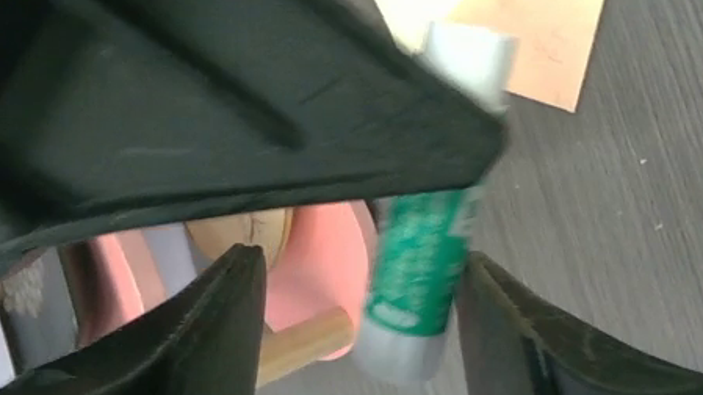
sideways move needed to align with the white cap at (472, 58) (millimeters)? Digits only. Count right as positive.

+21

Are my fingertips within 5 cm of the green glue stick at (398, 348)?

Yes.

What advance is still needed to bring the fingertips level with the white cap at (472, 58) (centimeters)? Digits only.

0.6

